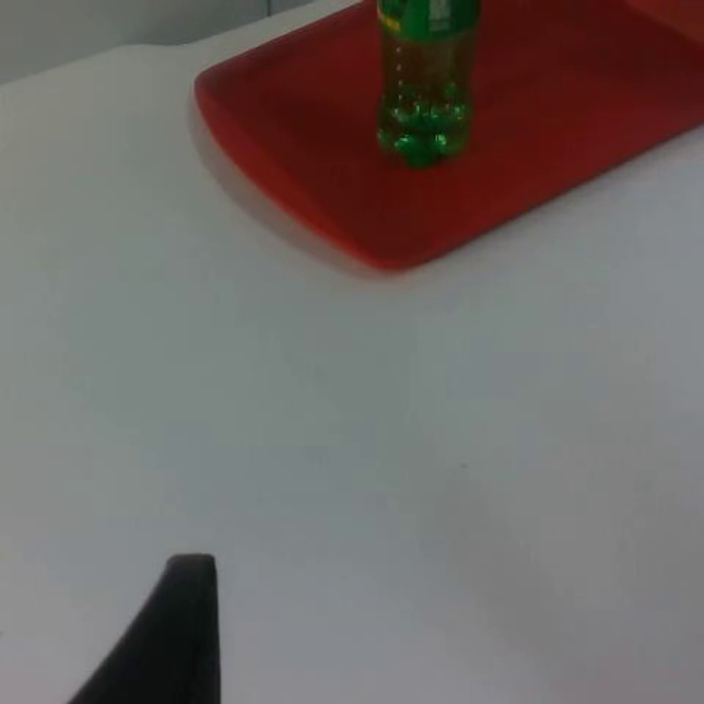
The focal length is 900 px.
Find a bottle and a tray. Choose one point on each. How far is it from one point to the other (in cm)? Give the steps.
Bottle: pixel (429, 35), depth ≈ 52.5 cm
Tray: pixel (584, 81), depth ≈ 64.5 cm
Difference in the image plane ≈ 13.6 cm
Depth difference = 64.5 - 52.5 = 12.0 cm
Distance = √(difference in the image plane² + depth difference²) = √(13.6² + 12.0²) = 18.1 cm
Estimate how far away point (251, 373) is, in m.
0.51
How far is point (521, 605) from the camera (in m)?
0.41
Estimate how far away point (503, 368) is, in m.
0.49
